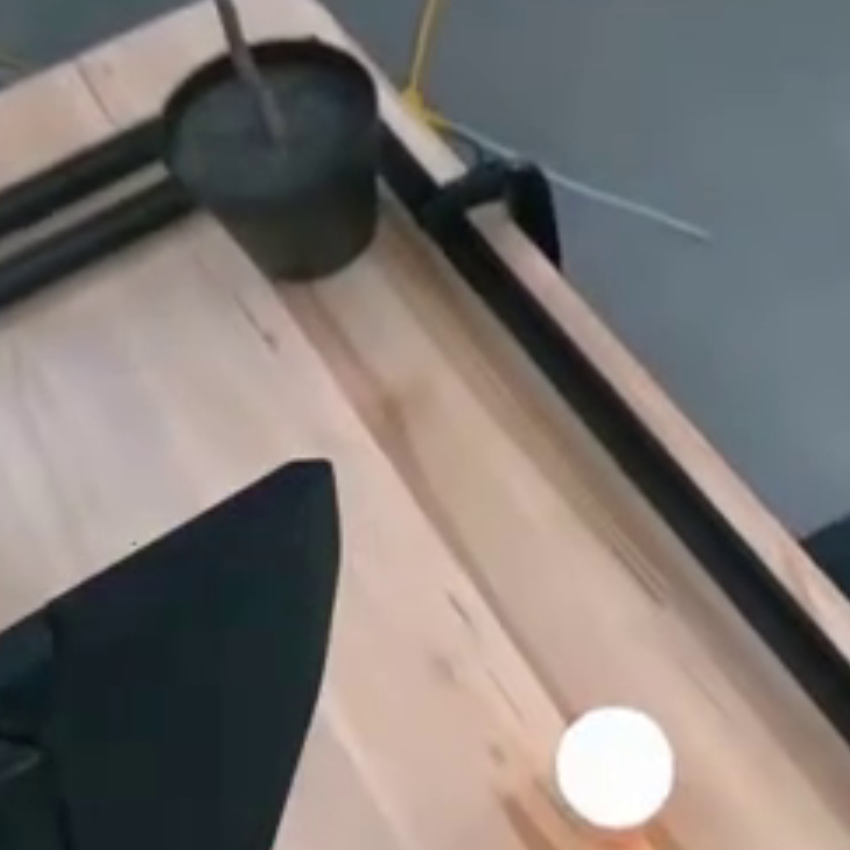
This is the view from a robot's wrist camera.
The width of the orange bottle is 4.9 centimeters.
